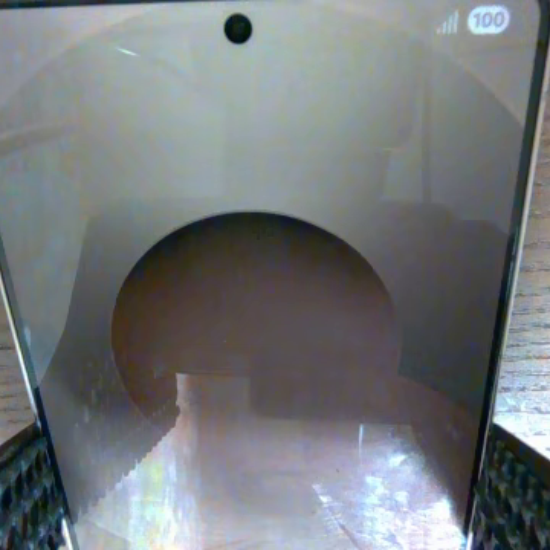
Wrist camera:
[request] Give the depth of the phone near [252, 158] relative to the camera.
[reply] 6.8 centimeters
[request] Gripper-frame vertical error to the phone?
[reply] up 5.7 centimeters
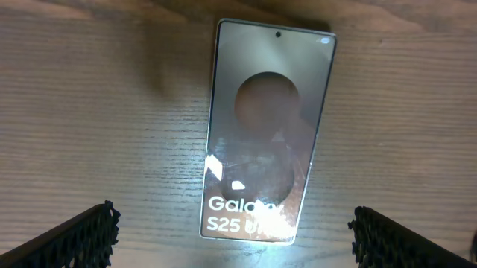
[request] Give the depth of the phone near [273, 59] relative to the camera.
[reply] 15.6 centimeters
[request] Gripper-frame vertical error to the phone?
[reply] up 4.7 centimeters
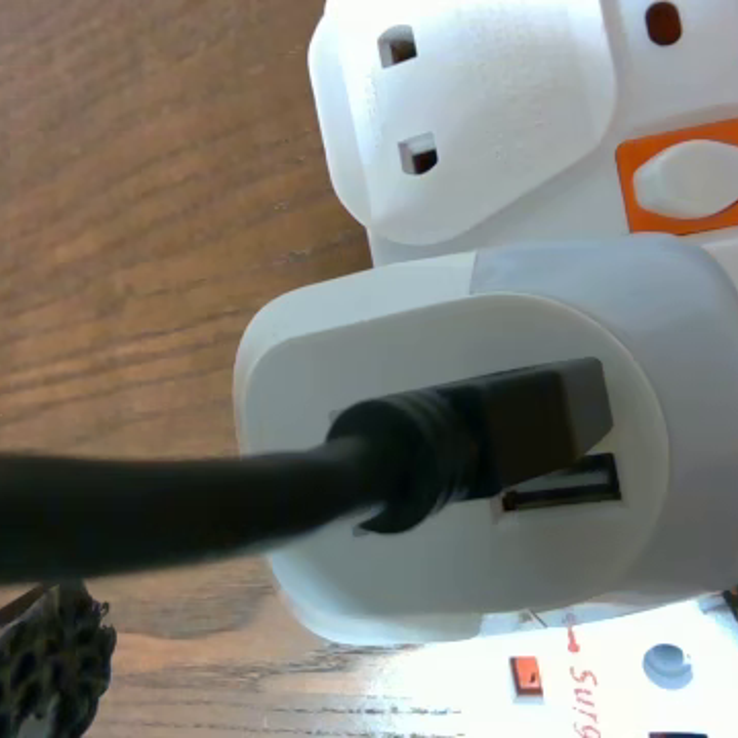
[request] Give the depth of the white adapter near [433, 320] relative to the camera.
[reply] 7.9 centimeters
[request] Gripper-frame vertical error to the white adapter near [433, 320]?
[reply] up 4.3 centimeters
